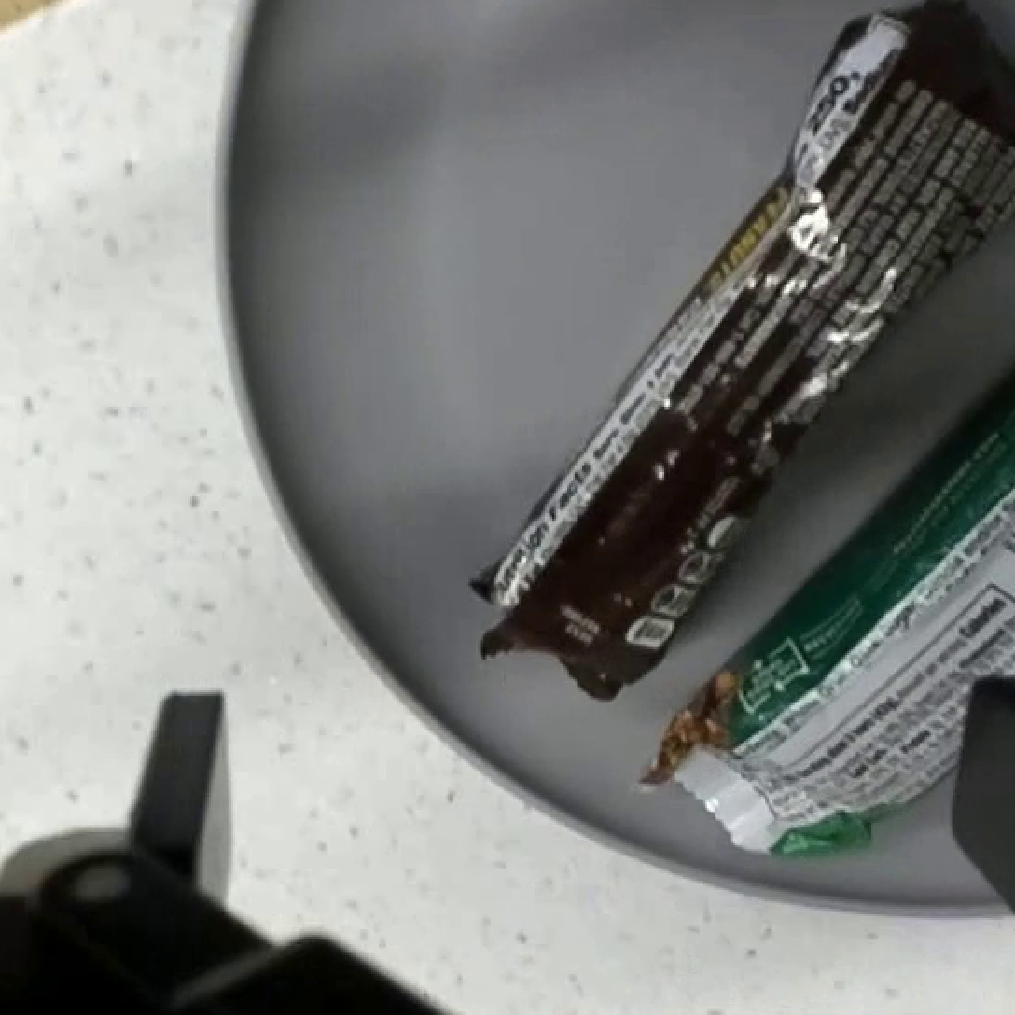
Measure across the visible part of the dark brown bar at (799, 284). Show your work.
Actual span ≈ 12.3 cm
Endpoints: (501, 654), (995, 43)
Span in the image = √((995 − 501)² + (654 − 43)²) = 786 px
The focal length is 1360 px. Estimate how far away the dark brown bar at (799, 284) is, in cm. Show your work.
Distance = focal length × actual span ÷ span in the image = 1360 × 12.3 ÷ 786 = 21.3 cm
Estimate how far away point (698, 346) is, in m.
0.213
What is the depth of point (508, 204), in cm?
23.2
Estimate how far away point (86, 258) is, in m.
0.248
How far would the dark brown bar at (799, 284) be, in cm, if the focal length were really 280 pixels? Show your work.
Distance = focal length × actual span ÷ span in the image = 280 × 12.3 ÷ 786 = 4.4 cm
